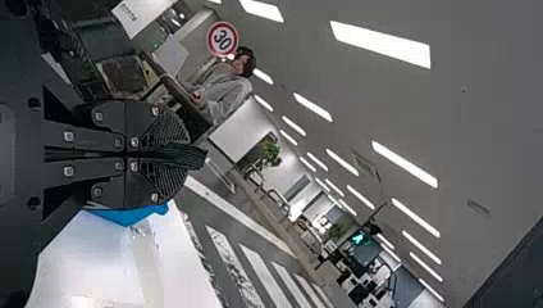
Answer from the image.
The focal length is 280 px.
<question>How far away does the point at x=500, y=244 sit from the point where this was shot in centimetres?</question>
<answer>Depth: 395 centimetres.</answer>
<question>distance from camera to the point at x=478, y=86 in centimetres?</question>
<answer>The camera is 225 centimetres from the point at x=478, y=86.</answer>
<question>Calculate the distance from the point at x=205, y=240 to the point at x=478, y=86. In centimetres, please.</question>
<answer>Roughly 289 centimetres in a straight line.</answer>
<question>From this vantage point, how far off is the point at x=236, y=154 in centimetres?</question>
<answer>Roughly 735 centimetres from the viewpoint.</answer>
